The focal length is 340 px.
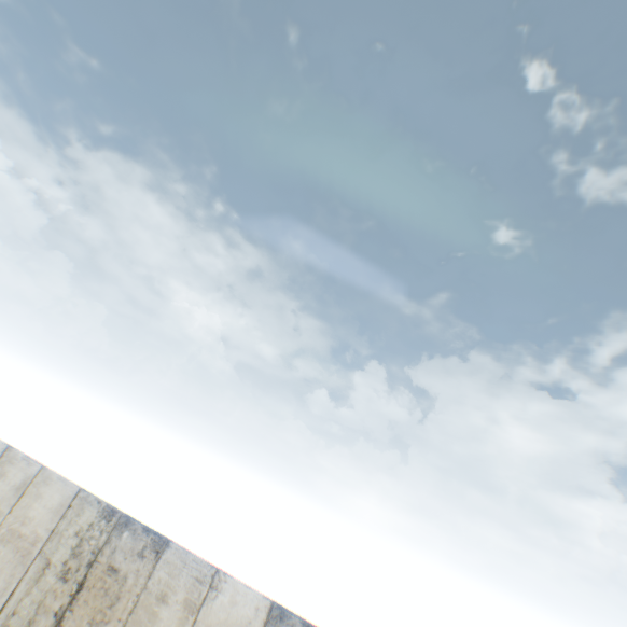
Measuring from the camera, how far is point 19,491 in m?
7.79

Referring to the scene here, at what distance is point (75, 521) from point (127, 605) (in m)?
2.09

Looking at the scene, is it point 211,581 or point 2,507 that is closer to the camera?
point 211,581

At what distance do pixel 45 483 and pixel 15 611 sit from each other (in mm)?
2286

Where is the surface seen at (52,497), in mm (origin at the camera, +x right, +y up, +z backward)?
(-5928, -4143, -7669)

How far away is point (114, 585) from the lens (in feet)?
22.1

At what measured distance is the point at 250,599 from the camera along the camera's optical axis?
6464mm

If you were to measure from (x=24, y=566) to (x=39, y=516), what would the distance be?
2.90ft

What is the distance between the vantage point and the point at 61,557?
23.1ft

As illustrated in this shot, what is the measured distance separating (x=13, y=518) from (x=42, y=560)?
49.8 inches

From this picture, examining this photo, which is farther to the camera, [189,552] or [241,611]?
[189,552]

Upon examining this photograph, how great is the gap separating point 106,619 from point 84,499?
2.33 meters

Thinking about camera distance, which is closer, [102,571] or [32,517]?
[102,571]

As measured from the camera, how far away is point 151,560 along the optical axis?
6.90 metres

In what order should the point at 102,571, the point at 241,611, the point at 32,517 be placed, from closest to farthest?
1. the point at 241,611
2. the point at 102,571
3. the point at 32,517

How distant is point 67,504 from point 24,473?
4.88 feet

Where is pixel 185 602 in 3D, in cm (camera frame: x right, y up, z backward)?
(-245, -549, -651)

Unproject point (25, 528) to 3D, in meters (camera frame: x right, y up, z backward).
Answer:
(-6.30, -4.68, -7.39)

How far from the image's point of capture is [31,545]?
7.21 m

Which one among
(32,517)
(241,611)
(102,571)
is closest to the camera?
(241,611)

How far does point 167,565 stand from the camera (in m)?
6.84

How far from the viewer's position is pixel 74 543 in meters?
7.16

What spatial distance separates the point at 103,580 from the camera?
679 cm
